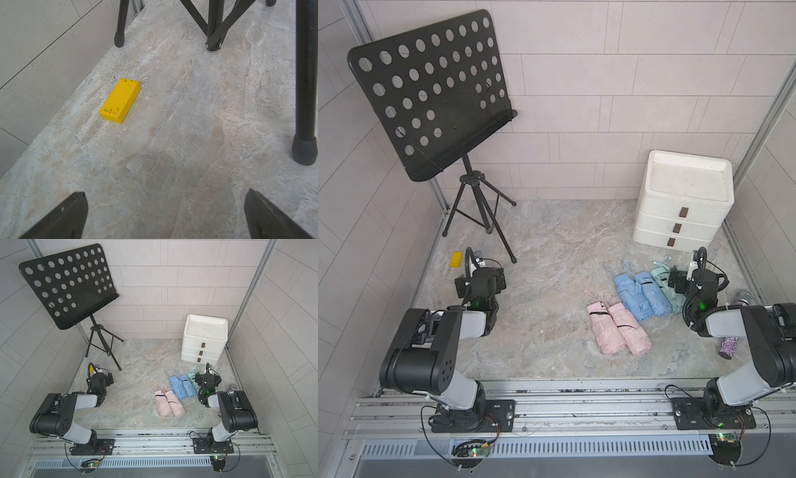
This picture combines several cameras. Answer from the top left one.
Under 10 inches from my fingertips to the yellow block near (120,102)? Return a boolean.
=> True
